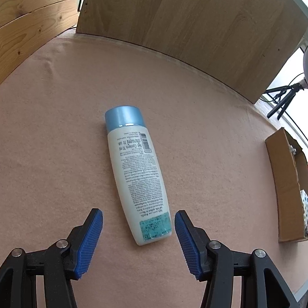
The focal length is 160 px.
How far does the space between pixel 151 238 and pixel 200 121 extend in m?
0.200

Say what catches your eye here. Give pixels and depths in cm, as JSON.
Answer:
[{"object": "pink felt table cover", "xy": [45, 94], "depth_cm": 17.4}, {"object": "pale blue cap", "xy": [125, 117], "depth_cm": 16.6}]

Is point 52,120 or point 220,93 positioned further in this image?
point 220,93

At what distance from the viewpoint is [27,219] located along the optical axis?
107mm

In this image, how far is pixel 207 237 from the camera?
0.081 m

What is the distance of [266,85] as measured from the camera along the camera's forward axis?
383 millimetres

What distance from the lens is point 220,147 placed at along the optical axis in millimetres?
251

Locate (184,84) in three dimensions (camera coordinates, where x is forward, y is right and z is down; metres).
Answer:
(0.302, 0.063, -0.139)

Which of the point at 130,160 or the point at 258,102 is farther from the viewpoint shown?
the point at 258,102

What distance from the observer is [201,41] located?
31.9 cm

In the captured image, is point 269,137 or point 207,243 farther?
point 269,137

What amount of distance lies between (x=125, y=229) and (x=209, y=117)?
0.233 meters

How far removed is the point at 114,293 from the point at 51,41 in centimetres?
44.5

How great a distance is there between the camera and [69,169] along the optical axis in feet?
0.480

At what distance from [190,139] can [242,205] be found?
12.9 centimetres

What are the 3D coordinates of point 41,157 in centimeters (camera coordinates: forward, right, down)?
(13.9, -11.5, 0.1)

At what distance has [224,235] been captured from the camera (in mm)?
180

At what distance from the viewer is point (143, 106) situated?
0.226 metres
